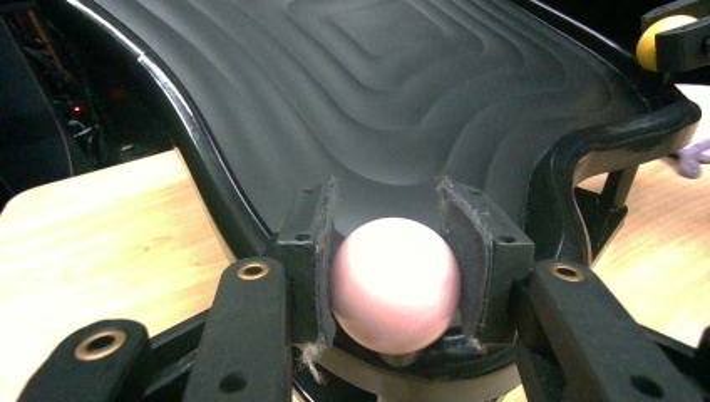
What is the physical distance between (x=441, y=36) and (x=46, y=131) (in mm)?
1357

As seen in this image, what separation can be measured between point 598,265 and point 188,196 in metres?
0.37

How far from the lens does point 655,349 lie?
53mm

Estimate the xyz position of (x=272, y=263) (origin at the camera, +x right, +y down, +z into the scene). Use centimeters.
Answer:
(-1.7, 1.3, 7.6)

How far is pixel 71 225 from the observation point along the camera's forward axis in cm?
35.6

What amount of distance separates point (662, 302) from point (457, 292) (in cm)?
21.4

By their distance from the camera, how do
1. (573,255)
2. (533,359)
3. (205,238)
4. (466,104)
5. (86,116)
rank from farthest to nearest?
1. (86,116)
2. (205,238)
3. (466,104)
4. (573,255)
5. (533,359)

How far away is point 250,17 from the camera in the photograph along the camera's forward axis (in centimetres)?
23.3

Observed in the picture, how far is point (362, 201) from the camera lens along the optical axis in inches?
6.74

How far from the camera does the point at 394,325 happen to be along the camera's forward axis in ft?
0.26

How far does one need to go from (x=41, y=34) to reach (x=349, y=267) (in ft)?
6.58

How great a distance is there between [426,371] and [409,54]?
0.698 feet

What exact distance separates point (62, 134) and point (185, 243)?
1.19 metres

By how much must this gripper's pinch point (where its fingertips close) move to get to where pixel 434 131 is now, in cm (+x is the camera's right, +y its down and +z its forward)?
(3.6, -4.7, 9.4)

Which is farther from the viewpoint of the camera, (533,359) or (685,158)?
(685,158)

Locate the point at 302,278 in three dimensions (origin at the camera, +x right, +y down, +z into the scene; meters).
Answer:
(-0.011, 0.016, 0.078)

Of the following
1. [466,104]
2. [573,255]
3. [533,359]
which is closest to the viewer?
[533,359]

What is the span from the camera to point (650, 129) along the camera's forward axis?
18.6 centimetres

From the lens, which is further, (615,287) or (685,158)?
(685,158)

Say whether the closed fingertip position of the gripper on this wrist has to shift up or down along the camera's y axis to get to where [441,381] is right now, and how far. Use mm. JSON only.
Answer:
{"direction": "down", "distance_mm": 38}

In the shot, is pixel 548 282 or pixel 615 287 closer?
pixel 548 282

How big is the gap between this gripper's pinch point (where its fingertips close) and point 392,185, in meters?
0.07

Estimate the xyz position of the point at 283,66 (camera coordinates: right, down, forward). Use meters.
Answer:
(-0.043, -0.081, 0.216)

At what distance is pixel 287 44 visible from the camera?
0.23m

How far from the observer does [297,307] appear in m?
0.08

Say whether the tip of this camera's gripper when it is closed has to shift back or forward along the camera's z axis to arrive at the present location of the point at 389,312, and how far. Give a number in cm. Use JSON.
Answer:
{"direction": "back", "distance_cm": 3.3}

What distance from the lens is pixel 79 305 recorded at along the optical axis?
268 millimetres
